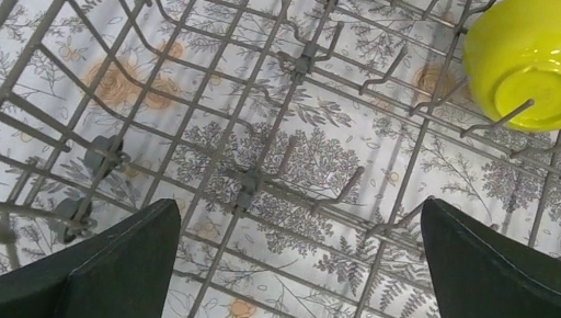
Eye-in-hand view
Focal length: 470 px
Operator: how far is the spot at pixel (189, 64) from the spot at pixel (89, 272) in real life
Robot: 335 millimetres.
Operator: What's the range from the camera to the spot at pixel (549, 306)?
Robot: 70 millimetres.
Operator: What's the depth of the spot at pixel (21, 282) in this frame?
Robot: 84 millimetres.
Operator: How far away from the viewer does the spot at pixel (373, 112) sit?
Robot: 406 millimetres.
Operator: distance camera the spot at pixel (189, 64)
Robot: 406 millimetres.
